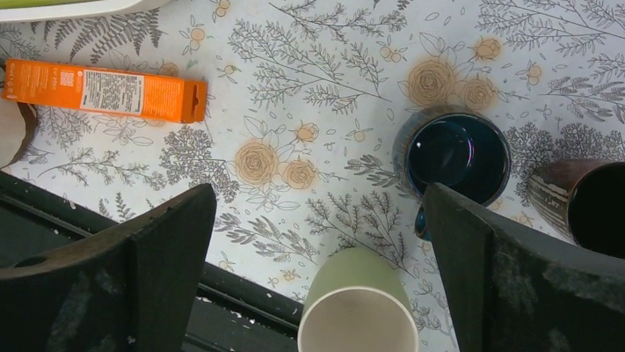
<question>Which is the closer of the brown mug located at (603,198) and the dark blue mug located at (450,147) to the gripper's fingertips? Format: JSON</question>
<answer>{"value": "dark blue mug"}</answer>
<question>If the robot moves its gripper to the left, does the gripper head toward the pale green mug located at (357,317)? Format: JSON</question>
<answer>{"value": false}</answer>
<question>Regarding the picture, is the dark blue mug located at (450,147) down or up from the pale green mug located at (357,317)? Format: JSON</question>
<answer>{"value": "up"}</answer>
